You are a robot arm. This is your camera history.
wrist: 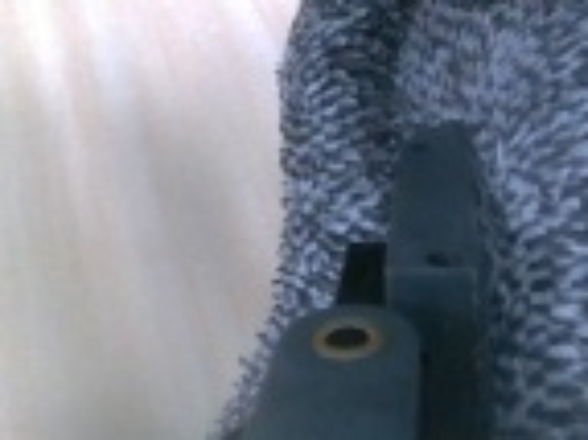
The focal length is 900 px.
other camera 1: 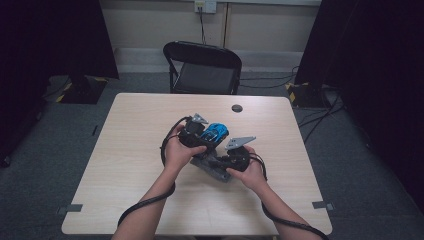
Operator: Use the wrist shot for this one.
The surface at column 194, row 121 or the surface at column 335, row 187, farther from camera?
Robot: surface at column 194, row 121
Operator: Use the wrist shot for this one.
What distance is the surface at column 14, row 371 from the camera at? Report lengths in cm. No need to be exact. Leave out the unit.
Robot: 19
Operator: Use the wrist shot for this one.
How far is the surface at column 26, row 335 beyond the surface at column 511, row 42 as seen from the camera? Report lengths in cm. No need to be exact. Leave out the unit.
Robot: 10
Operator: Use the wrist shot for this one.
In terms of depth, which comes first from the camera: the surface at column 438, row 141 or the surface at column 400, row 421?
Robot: surface at column 400, row 421
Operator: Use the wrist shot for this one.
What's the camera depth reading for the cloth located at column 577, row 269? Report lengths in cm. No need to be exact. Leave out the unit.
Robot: 8
